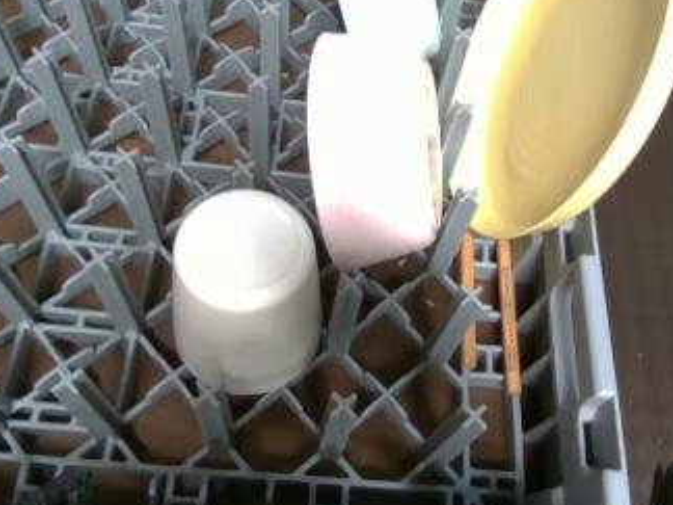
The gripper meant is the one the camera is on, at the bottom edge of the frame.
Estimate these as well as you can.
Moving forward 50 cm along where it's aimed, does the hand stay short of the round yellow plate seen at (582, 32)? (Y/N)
N

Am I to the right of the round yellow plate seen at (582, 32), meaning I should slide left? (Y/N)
N

